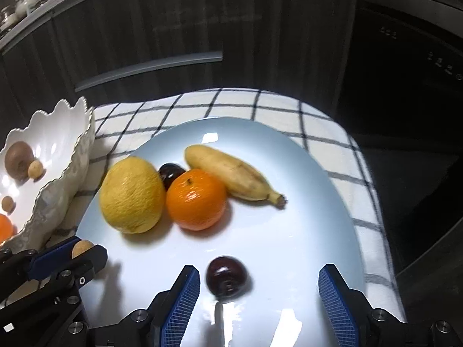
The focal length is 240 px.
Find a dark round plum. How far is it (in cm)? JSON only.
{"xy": [226, 274], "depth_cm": 14.0}
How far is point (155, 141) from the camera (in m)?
0.228
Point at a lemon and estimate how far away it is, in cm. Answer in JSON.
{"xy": [131, 195], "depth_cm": 14.9}
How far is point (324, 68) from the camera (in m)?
0.680
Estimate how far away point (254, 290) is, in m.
0.157
